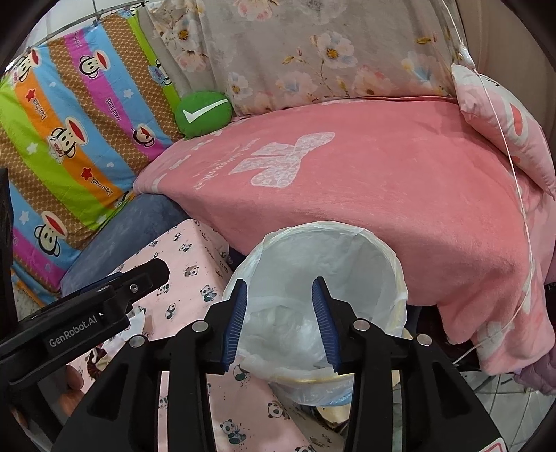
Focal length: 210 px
**Question:** Determine whether point (276, 161) or point (258, 201) is closer to the camera.
A: point (258, 201)
B: point (276, 161)
**Answer:** A

**Question:** What's the camera-distance offset of point (153, 76) beyond point (283, 175)?
A: 0.269 meters
B: 0.191 meters
C: 0.136 meters
D: 0.378 meters
**Answer:** D

**Question:** dist point (276, 161) to point (433, 128)?
A: 0.429 meters
B: 0.226 meters
**Answer:** A

**Question:** Camera-to-point (236, 209) range?
A: 0.994 meters
B: 0.482 meters
C: 2.054 meters
D: 0.233 meters
**Answer:** B

**Question:** Is it more than 0.37 meters from the camera to point (357, 123)?
A: Yes
B: No
**Answer:** A

**Question:** How far is point (357, 123) to point (258, 201)?
A: 0.635 meters
B: 0.236 meters
C: 0.387 meters
D: 0.143 meters
**Answer:** C

